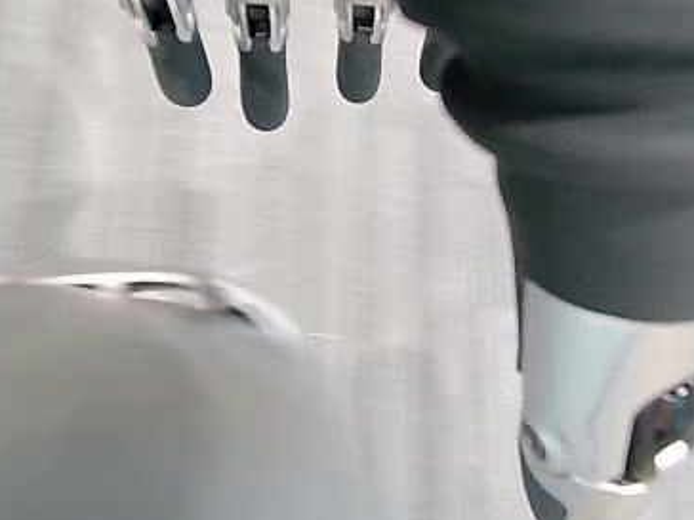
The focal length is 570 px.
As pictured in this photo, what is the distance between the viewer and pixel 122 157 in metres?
0.55

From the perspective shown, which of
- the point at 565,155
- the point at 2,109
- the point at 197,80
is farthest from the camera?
the point at 2,109

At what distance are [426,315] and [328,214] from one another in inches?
6.24

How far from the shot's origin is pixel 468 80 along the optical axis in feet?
0.22

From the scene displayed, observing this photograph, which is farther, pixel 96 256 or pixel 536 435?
pixel 96 256

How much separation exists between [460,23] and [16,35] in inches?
23.54

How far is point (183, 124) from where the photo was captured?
57.4 cm

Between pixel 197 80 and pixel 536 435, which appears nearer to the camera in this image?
pixel 536 435

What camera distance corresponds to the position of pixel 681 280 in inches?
2.56

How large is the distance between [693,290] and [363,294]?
55.9 centimetres

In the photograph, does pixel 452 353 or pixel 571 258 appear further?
pixel 452 353

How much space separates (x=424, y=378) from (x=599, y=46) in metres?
0.61

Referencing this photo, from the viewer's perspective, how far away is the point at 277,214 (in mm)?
597

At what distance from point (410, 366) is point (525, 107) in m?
0.59

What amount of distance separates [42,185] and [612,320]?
21.76 inches

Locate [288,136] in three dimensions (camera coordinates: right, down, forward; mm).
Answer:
(-64, -135, 613)

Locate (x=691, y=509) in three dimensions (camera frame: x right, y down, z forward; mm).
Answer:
(460, 332, 778)

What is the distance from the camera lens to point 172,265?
21.78 inches

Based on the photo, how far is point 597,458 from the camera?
3.32 inches

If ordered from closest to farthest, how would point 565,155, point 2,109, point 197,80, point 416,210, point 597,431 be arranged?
point 565,155, point 597,431, point 197,80, point 2,109, point 416,210

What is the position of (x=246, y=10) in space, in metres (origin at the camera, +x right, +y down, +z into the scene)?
(-0.027, -0.067, 0.150)

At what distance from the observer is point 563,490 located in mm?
91

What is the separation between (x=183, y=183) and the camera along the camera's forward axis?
0.57 m
